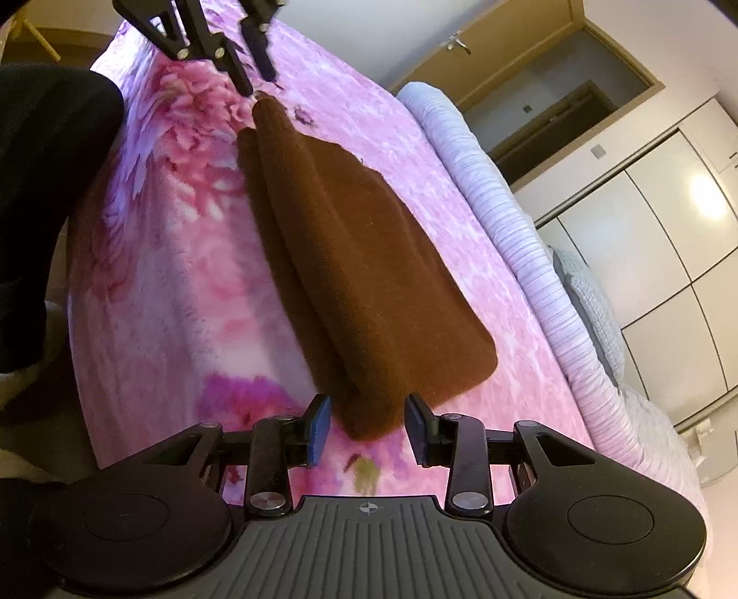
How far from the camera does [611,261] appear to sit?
5.657 ft

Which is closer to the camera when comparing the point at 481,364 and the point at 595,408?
the point at 481,364

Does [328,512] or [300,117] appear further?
[300,117]

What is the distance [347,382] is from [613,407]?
0.865m

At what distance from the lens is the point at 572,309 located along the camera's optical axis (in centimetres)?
83.1

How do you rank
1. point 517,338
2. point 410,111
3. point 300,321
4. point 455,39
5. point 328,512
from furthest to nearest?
point 455,39 → point 410,111 → point 517,338 → point 300,321 → point 328,512

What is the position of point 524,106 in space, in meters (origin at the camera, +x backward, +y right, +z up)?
(-2.238, 1.234, 1.752)

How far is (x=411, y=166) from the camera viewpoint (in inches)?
29.01

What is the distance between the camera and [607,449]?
2.403 feet

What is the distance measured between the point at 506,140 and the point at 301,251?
278.9 cm

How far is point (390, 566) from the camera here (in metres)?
0.042

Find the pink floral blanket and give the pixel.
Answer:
(175,258)

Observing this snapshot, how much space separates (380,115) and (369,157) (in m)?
0.358

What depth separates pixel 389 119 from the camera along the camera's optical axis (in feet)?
2.702

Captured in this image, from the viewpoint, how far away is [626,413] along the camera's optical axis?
2.400ft

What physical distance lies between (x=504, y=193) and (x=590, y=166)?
4.494 feet

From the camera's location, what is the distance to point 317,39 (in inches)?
50.42

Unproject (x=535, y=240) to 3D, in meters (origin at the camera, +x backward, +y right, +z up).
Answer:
(-0.881, 0.456, 0.224)
